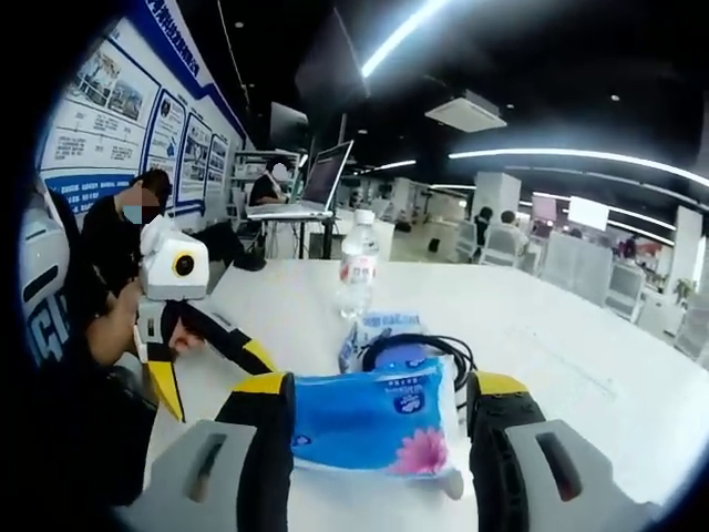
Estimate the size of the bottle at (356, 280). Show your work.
Real size ~ 17.6 cm
Edges: (353, 319), (363, 209)
Size in pixels = sqrt((363 - 353)**2 + (319 - 209)**2) = 110 px
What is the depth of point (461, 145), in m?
4.250
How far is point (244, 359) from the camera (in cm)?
19.2
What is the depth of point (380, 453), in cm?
10.2
